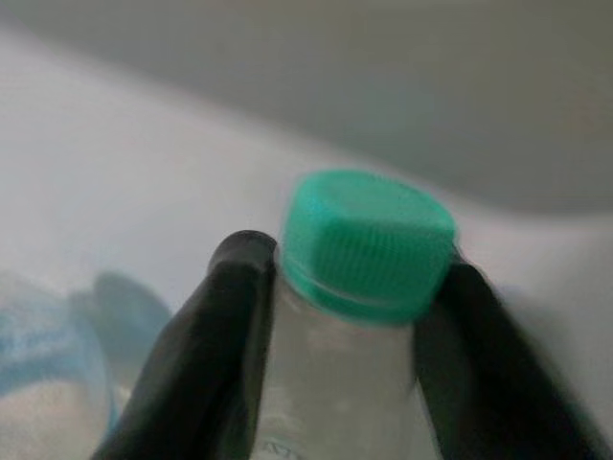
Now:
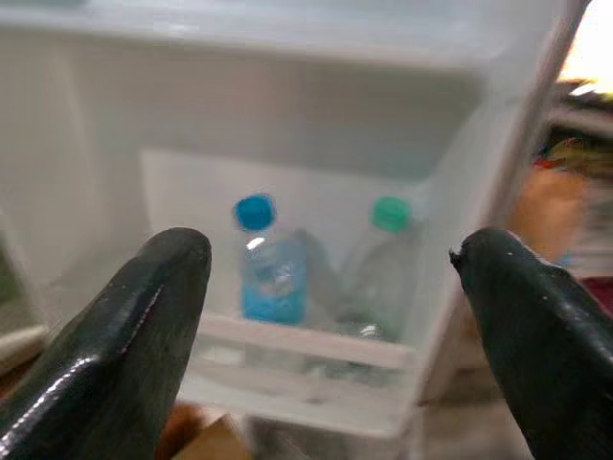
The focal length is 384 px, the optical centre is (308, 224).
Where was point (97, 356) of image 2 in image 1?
out of view
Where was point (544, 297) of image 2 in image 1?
on the gripper
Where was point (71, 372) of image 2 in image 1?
moved
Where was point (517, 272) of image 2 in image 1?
on the gripper
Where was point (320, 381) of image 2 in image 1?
out of view
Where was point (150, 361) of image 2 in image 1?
on the gripper
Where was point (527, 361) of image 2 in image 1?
on the gripper
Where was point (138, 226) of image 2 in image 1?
out of view
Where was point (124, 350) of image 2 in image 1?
on the gripper
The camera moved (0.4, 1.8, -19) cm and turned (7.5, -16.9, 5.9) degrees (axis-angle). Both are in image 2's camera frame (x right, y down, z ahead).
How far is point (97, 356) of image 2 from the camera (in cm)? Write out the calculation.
In image 1: out of view, so can't triangulate
Estimated depth ~ 5.6 cm
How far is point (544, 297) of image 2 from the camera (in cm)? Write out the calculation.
In image 1: it moves with the camera, so can't triangulate
Estimated depth ~ 7.0 cm
